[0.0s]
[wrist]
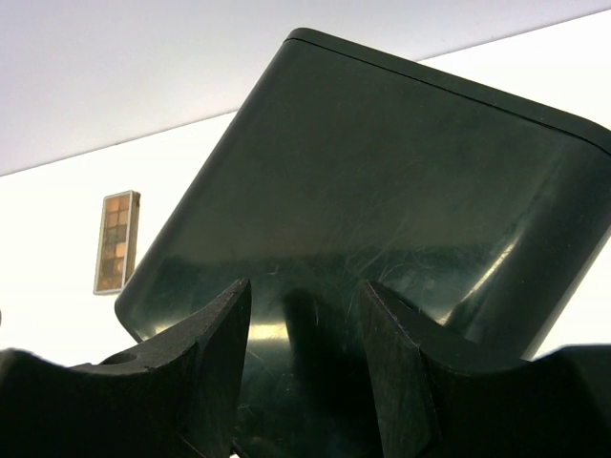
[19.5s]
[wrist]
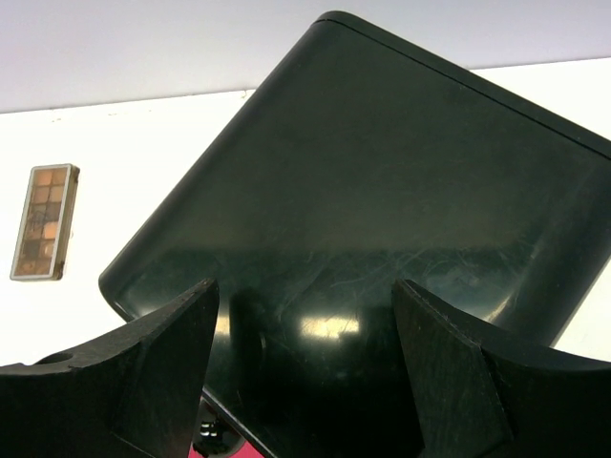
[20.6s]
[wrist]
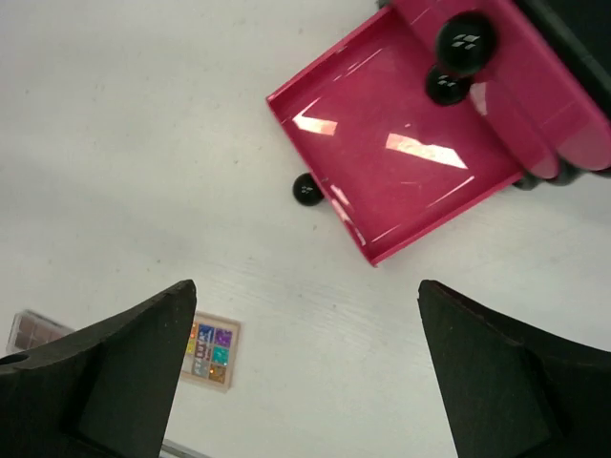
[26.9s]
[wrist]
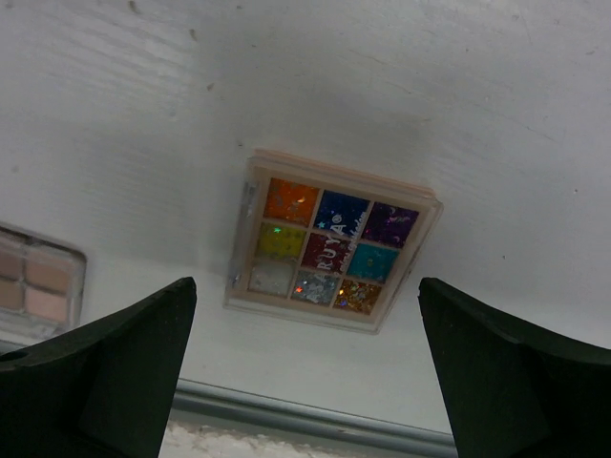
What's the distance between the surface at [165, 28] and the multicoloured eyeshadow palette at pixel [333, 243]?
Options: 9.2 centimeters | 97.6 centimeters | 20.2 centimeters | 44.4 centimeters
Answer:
9.2 centimeters
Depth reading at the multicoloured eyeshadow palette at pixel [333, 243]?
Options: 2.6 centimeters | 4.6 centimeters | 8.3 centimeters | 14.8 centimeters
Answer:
14.8 centimeters
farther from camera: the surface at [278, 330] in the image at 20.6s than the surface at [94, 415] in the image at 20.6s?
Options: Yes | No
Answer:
Yes
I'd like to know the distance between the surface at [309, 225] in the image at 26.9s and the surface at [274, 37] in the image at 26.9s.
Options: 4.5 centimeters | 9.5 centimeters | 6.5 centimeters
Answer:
6.5 centimeters
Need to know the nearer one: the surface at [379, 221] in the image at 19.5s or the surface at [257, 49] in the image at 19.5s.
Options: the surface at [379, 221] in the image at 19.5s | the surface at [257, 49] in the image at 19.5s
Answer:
the surface at [379, 221] in the image at 19.5s
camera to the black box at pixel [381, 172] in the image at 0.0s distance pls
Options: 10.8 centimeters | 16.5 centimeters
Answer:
16.5 centimeters
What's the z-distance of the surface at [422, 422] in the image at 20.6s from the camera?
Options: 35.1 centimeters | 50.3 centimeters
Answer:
35.1 centimeters
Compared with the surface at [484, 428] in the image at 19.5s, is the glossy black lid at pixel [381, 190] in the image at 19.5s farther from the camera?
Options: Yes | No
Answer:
Yes
